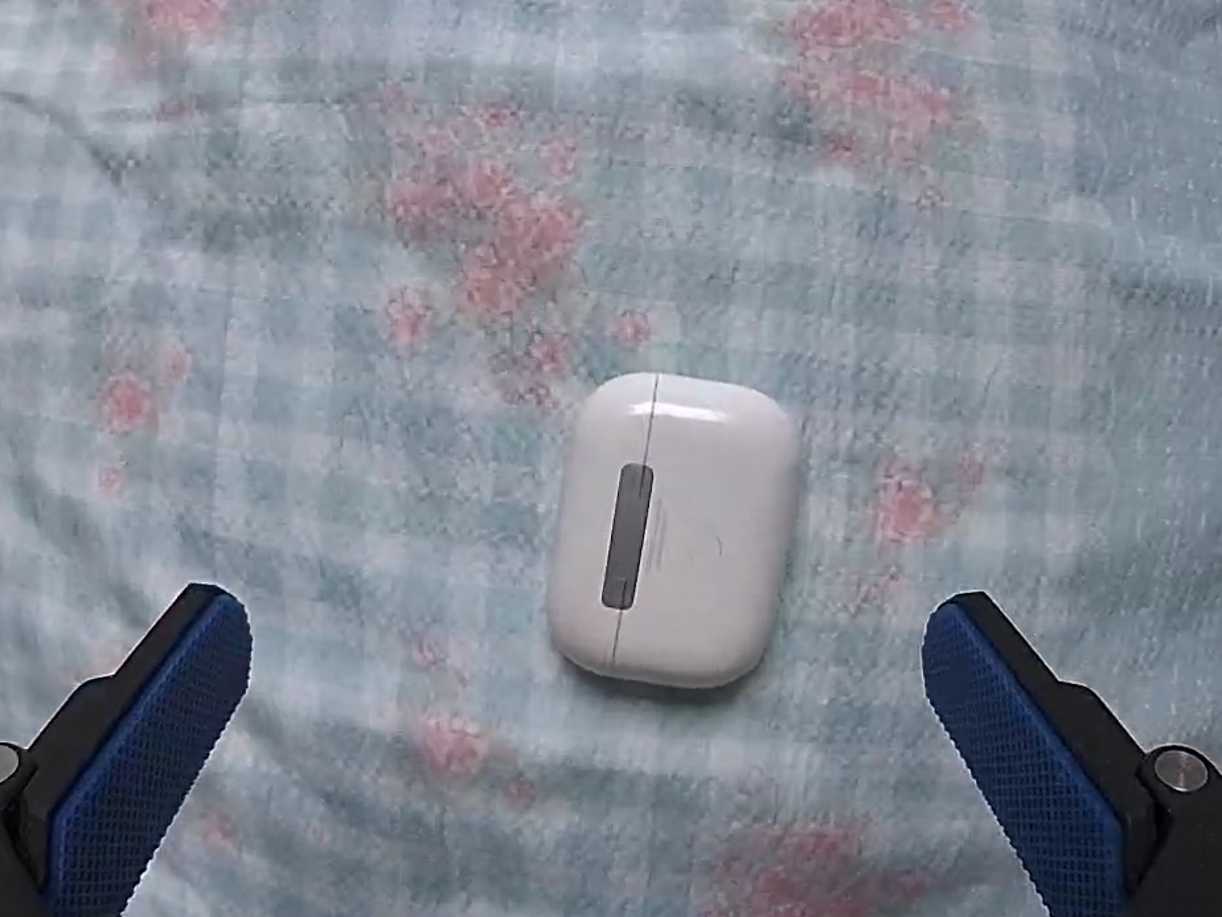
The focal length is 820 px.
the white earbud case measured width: 5 centimetres
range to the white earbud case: 15 centimetres
